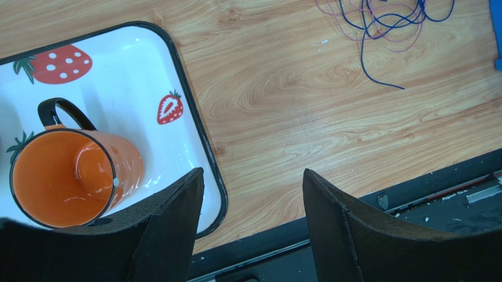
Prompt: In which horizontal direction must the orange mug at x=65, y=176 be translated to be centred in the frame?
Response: Right.

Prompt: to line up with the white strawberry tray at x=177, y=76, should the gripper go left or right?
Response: Left.

